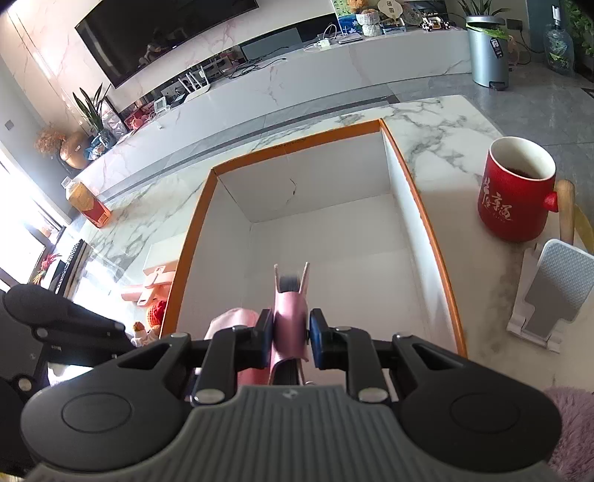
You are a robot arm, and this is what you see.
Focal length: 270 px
Query: what is distance between the point at 509,256 and the pink case near 289,319
In mm, please.
Result: 263 millimeters
Query: Q: distance between the point at 354,283 and the red mug near 515,192, in mm?
Result: 194 millimeters
Query: The point at 476,167 — depth, in mm?
Result: 317 millimeters
Query: Check the photo: how much farther is the red mug near 515,192 than the pink case near 289,319, in mm?
Result: 68 millimeters
Query: How far does the camera sit from the point at 371,54, in mm?
Result: 1166 millimeters
Query: Can you tell how far the point at 104,164 is from the camera, in mm?
Result: 1607 millimeters
